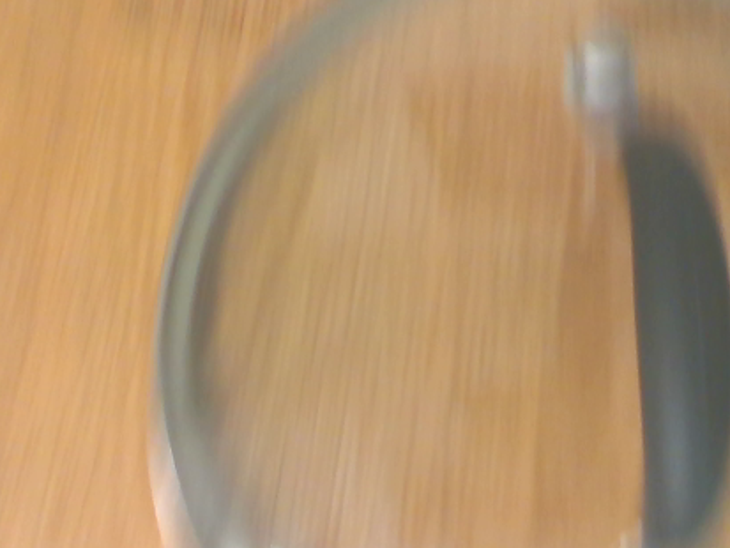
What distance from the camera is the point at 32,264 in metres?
0.216

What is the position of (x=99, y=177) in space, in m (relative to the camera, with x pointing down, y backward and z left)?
(-0.020, -0.218, 0.054)

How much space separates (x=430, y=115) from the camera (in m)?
0.221

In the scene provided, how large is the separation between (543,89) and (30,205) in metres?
0.107

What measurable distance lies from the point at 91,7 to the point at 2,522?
0.348ft

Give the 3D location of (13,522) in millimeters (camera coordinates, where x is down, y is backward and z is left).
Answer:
(49, -210, 70)

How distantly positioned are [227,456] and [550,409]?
6.5cm

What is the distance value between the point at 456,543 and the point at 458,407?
0.088ft

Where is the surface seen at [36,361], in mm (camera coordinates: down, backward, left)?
(18, -214, 66)

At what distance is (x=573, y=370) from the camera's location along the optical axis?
0.216m

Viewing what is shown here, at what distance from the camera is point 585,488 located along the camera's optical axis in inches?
8.43

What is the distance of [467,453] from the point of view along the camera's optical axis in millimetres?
214

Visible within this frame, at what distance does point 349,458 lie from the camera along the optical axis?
0.213 meters

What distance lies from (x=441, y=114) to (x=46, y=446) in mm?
104

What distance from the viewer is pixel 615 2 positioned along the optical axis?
22.4cm

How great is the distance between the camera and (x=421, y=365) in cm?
21.6

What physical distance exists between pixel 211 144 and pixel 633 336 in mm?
94

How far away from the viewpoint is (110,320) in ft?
0.705
